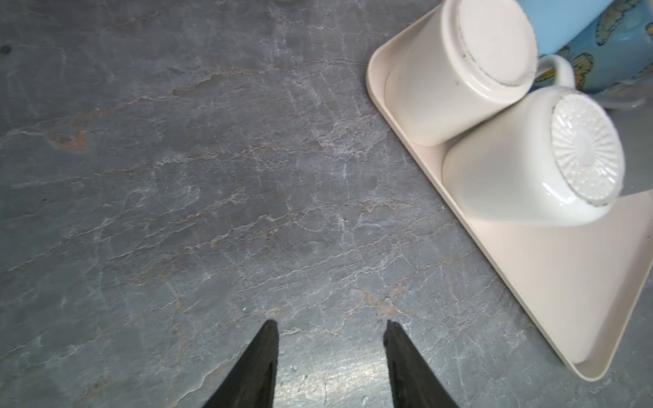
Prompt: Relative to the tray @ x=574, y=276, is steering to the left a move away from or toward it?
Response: away from

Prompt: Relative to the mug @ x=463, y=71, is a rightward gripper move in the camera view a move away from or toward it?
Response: toward

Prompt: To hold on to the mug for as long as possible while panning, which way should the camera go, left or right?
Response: right

